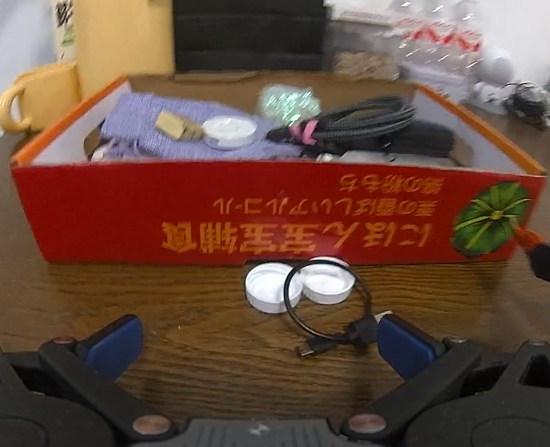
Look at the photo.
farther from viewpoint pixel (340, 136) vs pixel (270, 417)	pixel (340, 136)
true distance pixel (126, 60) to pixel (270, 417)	43.6 centimeters
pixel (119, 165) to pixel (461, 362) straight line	16.5 centimeters
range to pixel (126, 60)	40.9 centimeters
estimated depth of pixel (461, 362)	8.0 centimeters
